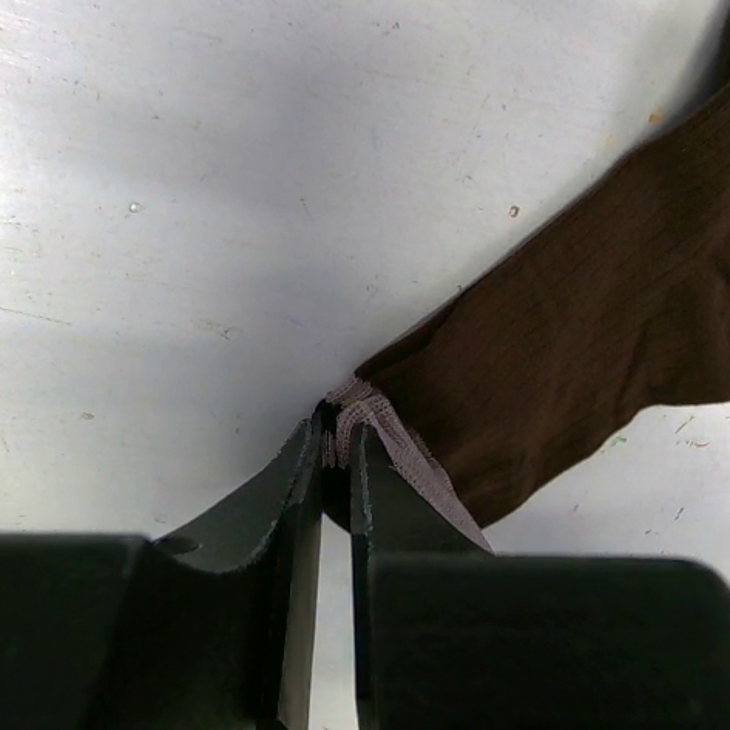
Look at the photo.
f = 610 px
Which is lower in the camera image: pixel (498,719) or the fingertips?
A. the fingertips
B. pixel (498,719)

B. pixel (498,719)

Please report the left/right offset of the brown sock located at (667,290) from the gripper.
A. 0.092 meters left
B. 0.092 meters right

B. 0.092 meters right

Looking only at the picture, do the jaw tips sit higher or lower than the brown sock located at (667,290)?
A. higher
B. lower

B. lower

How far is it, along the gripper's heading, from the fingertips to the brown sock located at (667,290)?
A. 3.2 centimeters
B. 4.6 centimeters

B. 4.6 centimeters

